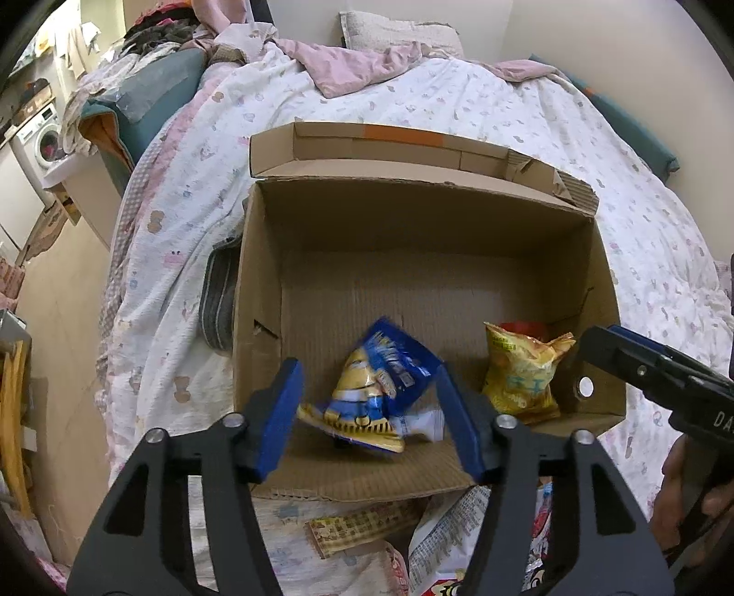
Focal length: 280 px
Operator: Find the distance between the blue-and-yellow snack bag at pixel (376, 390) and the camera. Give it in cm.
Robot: The depth is 18.3 cm.
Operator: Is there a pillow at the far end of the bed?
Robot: Yes, there is.
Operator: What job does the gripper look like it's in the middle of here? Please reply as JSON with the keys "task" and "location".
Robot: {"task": "moving snack packets into or out of a cardboard box", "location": "on a bed"}
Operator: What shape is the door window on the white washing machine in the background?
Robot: Round
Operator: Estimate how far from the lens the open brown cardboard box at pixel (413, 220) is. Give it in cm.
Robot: Roughly 21.0 cm from the viewpoint.
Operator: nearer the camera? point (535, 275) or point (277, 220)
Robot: That would be point (277, 220).
